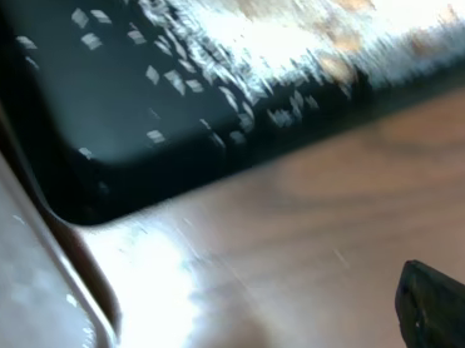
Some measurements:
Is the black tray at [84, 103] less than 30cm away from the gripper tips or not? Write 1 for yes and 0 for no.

1

